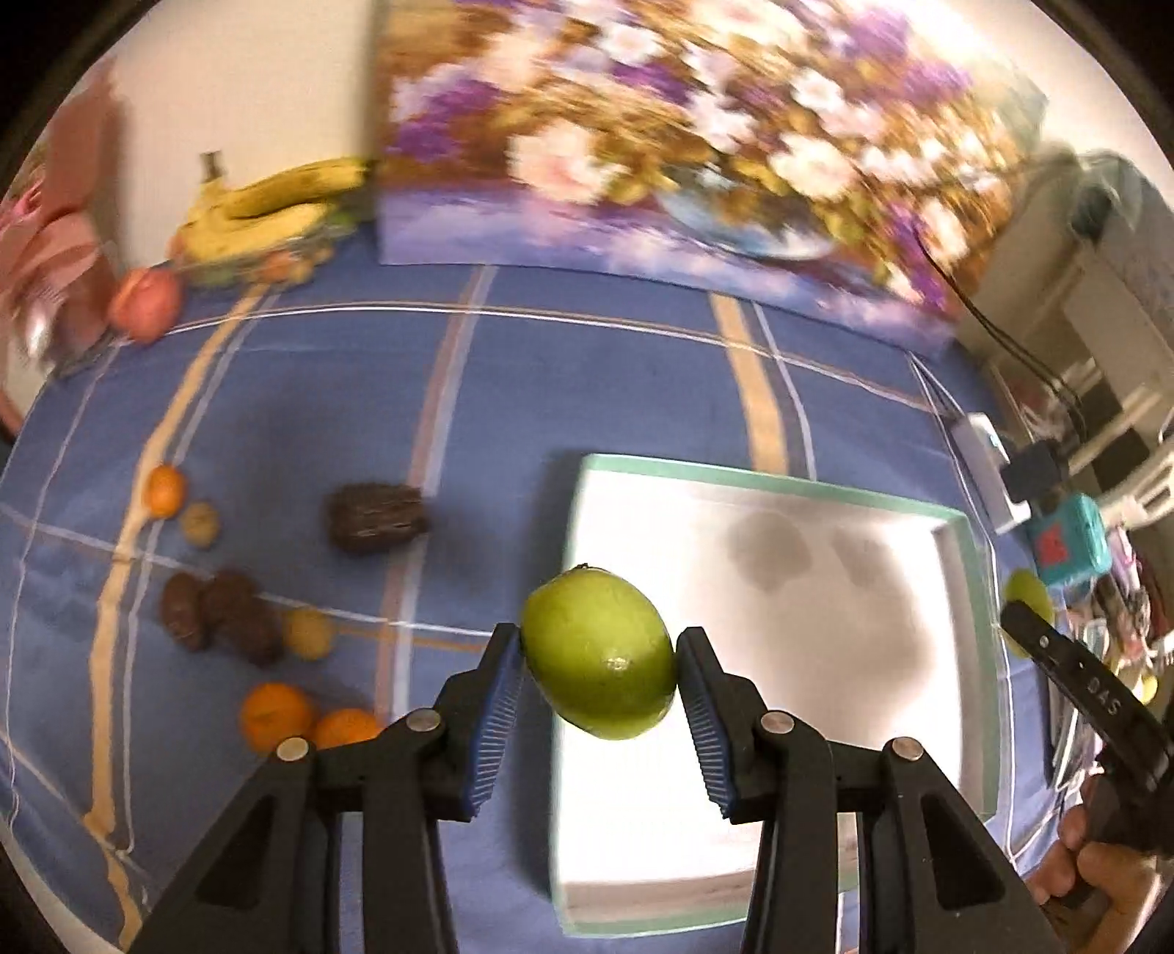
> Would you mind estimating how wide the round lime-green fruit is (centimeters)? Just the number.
3.5
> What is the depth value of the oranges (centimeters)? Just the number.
14.9
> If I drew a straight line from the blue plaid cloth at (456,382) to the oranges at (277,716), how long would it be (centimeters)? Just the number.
21.8
